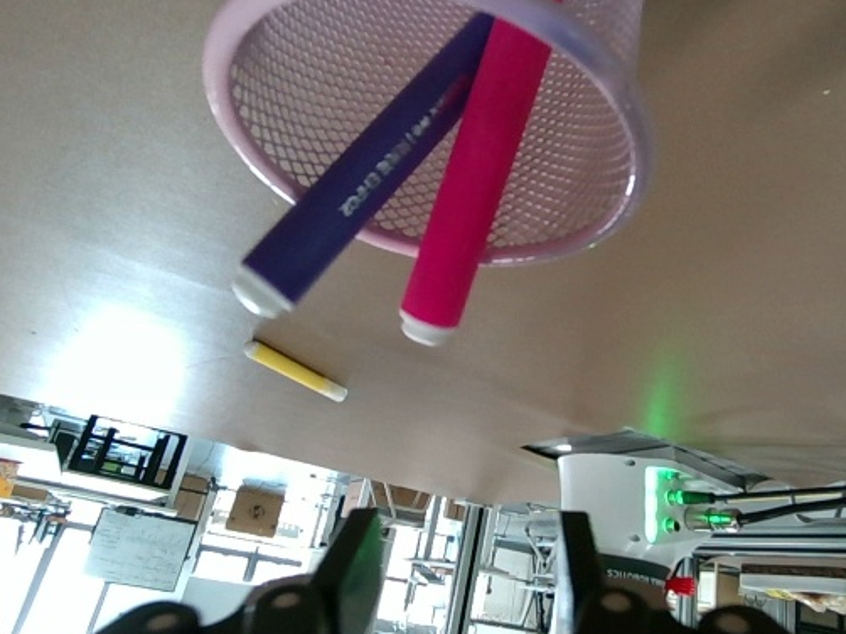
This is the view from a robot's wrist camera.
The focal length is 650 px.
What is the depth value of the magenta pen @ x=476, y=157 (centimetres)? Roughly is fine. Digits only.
14
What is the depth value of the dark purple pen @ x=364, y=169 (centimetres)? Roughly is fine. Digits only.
13
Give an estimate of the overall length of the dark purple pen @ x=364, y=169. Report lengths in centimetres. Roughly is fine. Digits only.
8
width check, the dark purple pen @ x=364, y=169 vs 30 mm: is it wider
No
